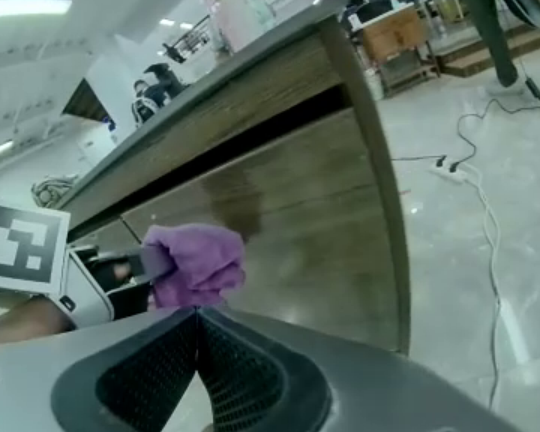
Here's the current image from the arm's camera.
The depth of the spot at (134, 5) is 2.02 meters.
In camera coordinates, the spot at (74, 3) has a depth of 1.29 meters.
The spot at (98, 72) has a depth from the camera of 2.47 meters.
